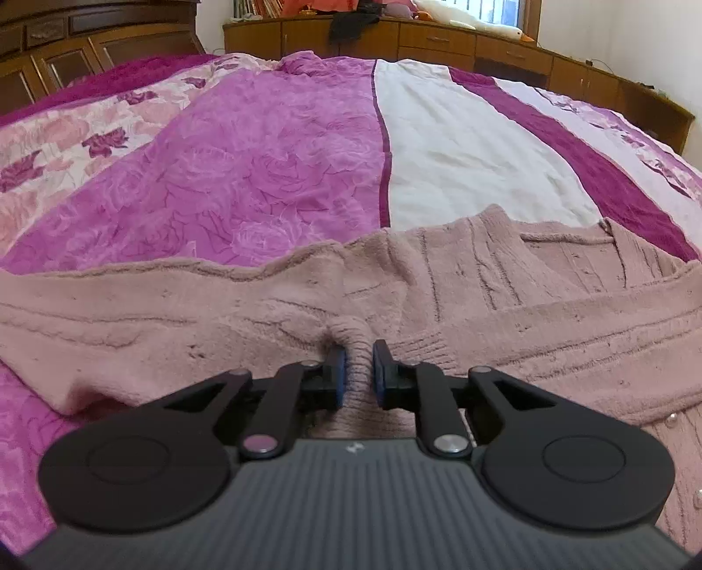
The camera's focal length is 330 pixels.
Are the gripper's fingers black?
Yes, they are black.
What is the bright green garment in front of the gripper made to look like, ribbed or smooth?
It's dusty pink, not green, and partly ribbed.
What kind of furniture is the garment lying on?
A bed.
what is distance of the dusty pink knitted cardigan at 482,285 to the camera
~8.5 in
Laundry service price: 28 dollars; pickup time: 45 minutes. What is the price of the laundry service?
28 dollars
